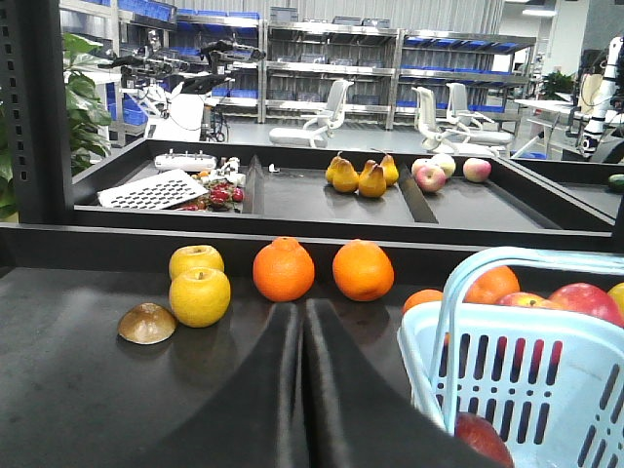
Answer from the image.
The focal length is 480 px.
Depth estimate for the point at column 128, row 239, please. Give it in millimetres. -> about 779 mm
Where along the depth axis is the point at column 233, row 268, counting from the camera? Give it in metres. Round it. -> about 0.80 m
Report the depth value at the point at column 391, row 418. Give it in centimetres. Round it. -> about 7 cm
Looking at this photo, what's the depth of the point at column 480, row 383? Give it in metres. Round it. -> about 0.45 m
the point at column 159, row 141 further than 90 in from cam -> no
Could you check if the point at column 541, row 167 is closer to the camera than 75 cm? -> no
